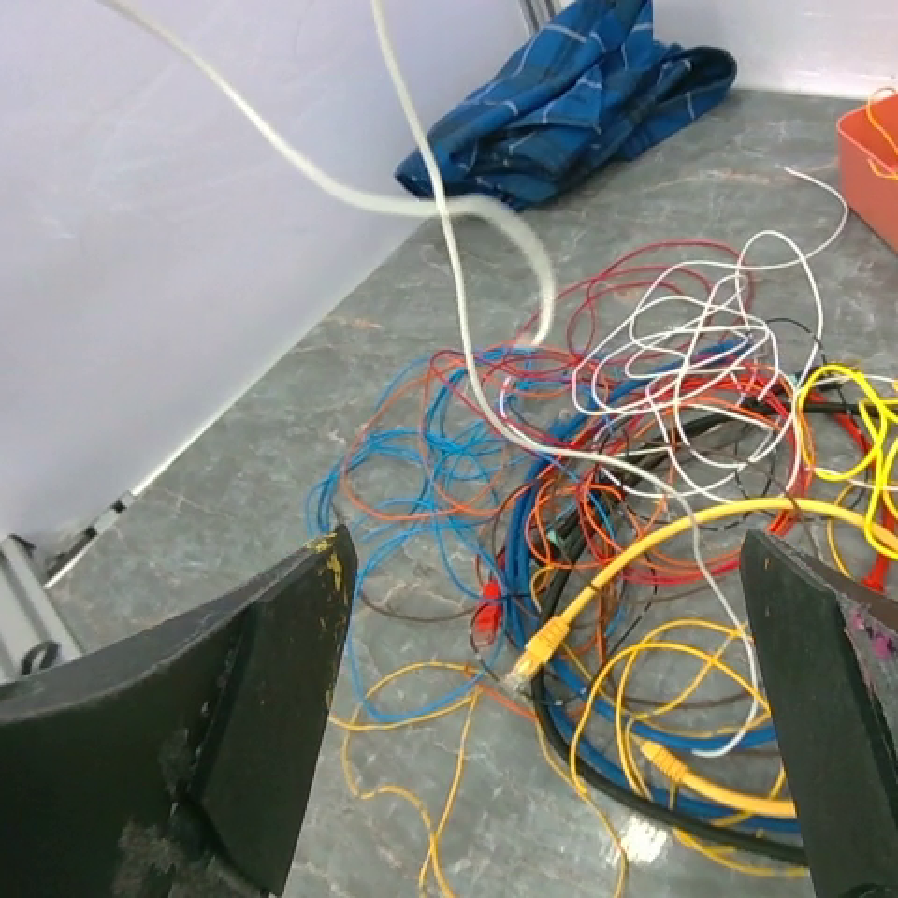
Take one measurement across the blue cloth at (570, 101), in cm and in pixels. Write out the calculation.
Actual span ≈ 22.3 cm
Opposite edges: (445, 183), (662, 43)
Apparent span = √((662 - 445)² + (183 - 43)²) = 258 px
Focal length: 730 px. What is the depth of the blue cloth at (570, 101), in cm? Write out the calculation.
Depth = focal length · actual span / apparent span = 730 · 22.3 / 258 = 63.1 cm
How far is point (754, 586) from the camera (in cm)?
14.3
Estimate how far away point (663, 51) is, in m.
0.63
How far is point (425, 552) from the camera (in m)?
0.47
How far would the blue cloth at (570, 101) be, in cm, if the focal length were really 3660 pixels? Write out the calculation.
Depth = focal length · actual span / apparent span = 3660 · 22.3 / 258 = 316.3 cm
